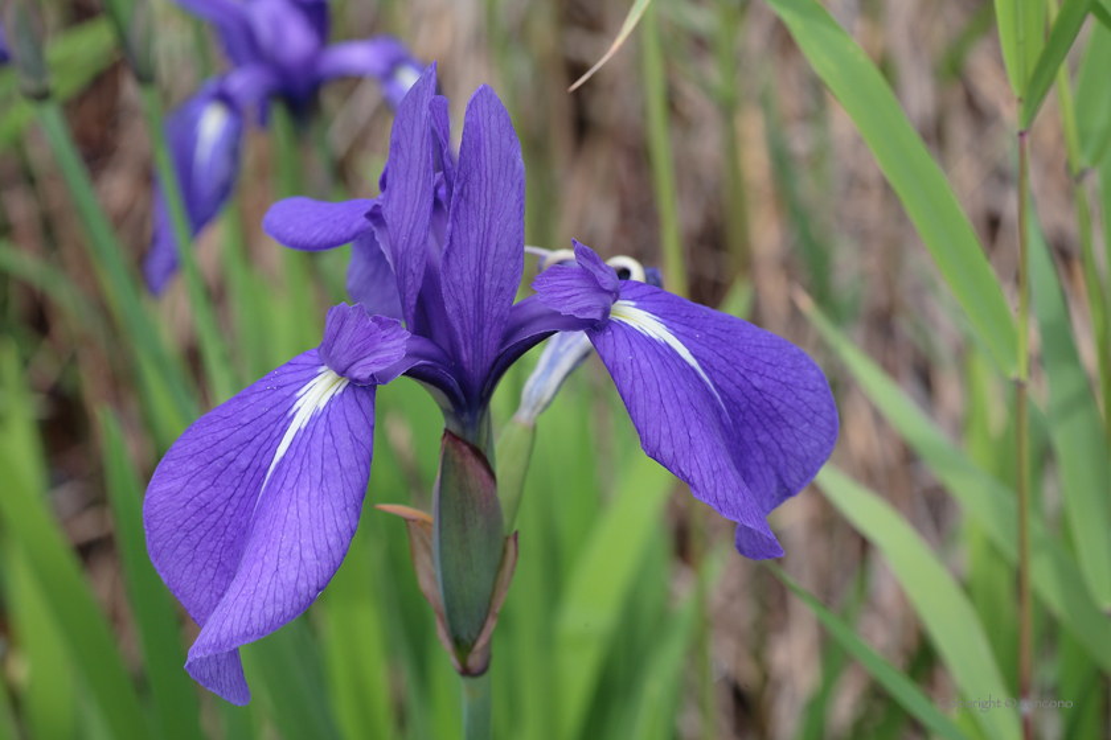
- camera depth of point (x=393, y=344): 8.1 inches
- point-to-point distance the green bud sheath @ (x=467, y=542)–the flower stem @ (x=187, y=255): 5.3 inches
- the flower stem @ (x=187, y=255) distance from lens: 12.2 inches
